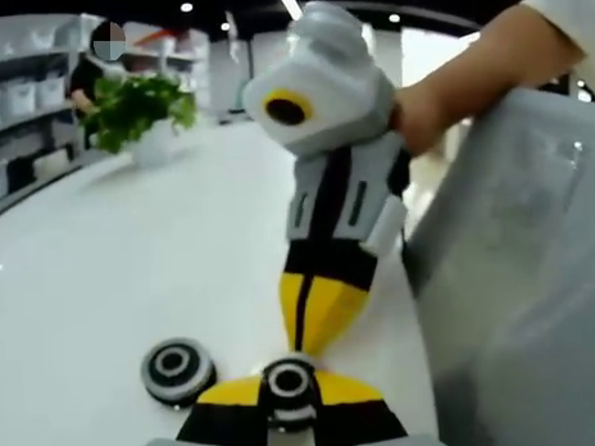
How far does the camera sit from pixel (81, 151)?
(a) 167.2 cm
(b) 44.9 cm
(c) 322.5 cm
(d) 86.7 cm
(a)

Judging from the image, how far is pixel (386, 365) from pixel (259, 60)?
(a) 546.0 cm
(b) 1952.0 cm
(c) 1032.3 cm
(a)

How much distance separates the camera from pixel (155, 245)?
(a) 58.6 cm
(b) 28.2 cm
(b)

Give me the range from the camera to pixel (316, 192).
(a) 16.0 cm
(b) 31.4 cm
(a)

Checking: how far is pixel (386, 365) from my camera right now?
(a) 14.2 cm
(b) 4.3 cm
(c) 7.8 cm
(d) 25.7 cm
(a)

